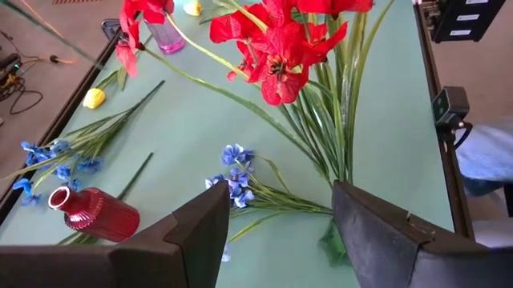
Query: Find the true width of the red vase. (in m)
Result: about 0.059 metres
Query: Length of the red vase (longest side) in m?
Result: about 0.127 metres
